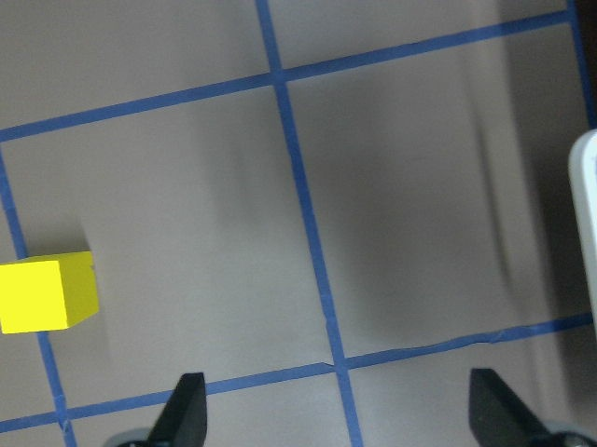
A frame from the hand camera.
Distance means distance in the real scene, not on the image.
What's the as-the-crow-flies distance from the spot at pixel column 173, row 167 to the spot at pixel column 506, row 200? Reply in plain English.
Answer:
Somewhere around 0.271 m.
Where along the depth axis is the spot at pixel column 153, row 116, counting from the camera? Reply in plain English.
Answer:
Roughly 0.348 m.
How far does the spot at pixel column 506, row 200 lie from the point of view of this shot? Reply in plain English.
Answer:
Somewhere near 0.350 m.
